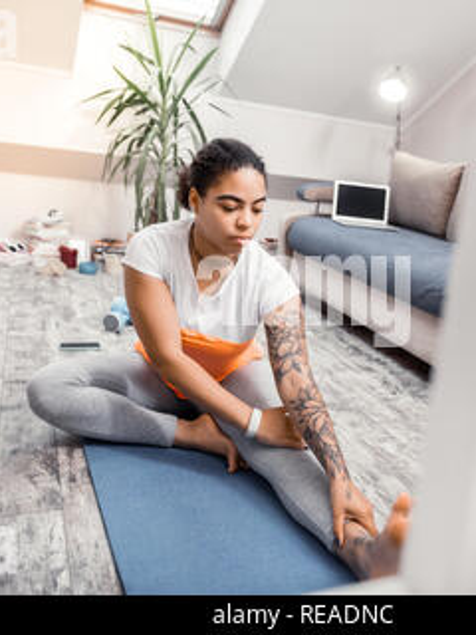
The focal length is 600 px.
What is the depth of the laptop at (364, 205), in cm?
362.1
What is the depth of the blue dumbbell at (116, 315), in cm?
248.2
